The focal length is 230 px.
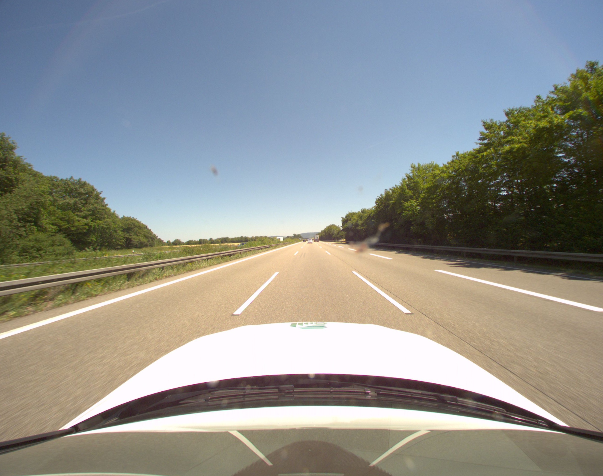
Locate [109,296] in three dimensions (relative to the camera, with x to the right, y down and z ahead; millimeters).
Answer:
(-5594, 1690, 6424)

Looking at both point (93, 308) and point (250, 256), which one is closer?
point (93, 308)

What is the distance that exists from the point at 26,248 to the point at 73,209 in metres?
36.0

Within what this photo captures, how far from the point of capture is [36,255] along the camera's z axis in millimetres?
26292

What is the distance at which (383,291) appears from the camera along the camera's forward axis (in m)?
6.38

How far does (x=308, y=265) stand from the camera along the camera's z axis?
13377 mm

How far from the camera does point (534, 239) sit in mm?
13199

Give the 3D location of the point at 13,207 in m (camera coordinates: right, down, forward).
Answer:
(-34.75, -3.39, 26.82)

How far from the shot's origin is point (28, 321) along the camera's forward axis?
4.44 metres

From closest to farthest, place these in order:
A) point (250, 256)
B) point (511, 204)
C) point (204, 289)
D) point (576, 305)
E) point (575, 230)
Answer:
point (576, 305)
point (204, 289)
point (575, 230)
point (511, 204)
point (250, 256)

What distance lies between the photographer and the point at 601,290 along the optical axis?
20.0 ft

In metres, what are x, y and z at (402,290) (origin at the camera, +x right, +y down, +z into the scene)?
(2.78, 1.54, 6.50)

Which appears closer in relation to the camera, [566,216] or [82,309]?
[82,309]

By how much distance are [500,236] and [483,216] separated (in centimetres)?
240

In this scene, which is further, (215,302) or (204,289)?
(204,289)

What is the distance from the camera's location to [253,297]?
5.93 metres

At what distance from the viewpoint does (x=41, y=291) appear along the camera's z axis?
5646 mm

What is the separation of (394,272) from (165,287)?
28.7ft

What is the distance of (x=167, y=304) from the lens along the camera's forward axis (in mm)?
5458

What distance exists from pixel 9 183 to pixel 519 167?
50.1 m

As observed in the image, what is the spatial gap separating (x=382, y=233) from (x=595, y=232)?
101ft

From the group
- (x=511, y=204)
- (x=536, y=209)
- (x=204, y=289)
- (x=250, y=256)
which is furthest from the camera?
(x=250, y=256)

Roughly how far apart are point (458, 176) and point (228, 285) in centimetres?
1871
